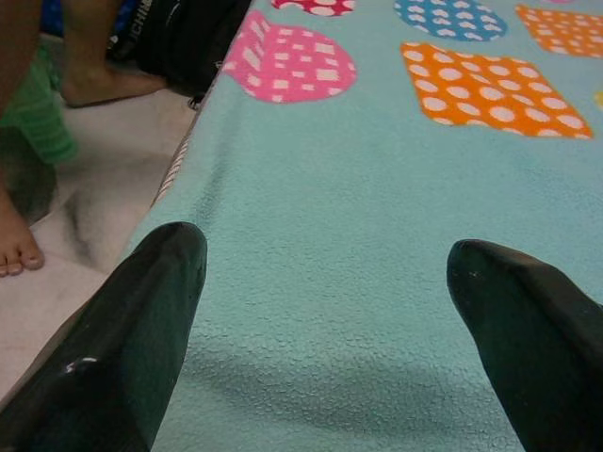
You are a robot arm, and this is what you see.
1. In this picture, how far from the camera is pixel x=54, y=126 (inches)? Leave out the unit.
31.0
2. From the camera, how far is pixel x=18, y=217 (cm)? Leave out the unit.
68.1
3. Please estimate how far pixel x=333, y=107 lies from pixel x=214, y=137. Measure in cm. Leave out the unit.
9.6
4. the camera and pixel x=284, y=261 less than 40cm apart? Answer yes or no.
Yes
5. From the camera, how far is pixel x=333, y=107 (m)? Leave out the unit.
0.287
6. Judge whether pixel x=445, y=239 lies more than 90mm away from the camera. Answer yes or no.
Yes
